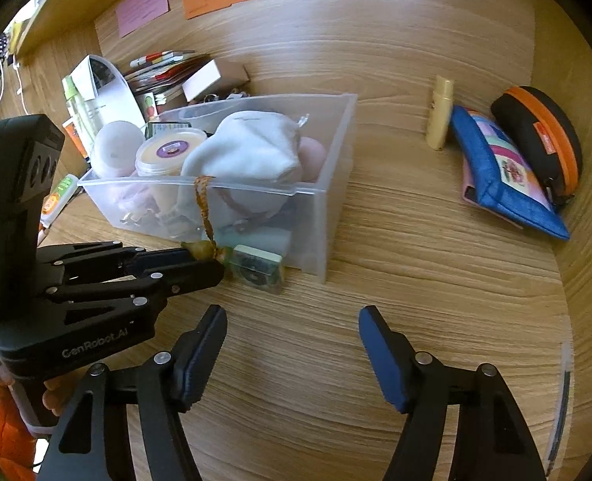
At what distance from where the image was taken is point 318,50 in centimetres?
25.8

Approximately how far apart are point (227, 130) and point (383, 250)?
0.135 m

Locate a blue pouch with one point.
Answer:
(503, 170)

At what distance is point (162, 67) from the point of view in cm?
24.6

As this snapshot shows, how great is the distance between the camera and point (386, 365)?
0.074m

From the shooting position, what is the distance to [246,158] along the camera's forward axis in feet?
0.350

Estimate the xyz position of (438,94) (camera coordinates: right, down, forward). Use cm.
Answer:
(17.3, -17.8, 21.5)

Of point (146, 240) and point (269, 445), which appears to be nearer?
point (269, 445)

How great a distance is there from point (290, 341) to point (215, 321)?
0.060 metres

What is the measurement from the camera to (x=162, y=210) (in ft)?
0.529

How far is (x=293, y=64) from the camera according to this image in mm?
283

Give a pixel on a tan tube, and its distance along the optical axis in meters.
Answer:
[440, 111], 0.226 meters

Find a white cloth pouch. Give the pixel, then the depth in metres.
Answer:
[248, 154], 0.106 metres

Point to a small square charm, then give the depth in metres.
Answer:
(258, 270), 0.148 metres

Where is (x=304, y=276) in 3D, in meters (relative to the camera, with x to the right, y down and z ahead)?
(0.006, 0.025, 0.166)

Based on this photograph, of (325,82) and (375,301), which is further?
(325,82)

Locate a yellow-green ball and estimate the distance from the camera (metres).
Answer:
[200, 250], 0.153 metres

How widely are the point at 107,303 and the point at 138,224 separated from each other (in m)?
0.145

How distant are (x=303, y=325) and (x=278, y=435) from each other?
0.228ft

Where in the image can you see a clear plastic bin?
[319,209]

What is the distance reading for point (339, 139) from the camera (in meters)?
0.135

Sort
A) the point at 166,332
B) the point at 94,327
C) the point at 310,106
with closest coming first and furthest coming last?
the point at 94,327
the point at 166,332
the point at 310,106

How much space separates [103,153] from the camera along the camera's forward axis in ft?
0.578
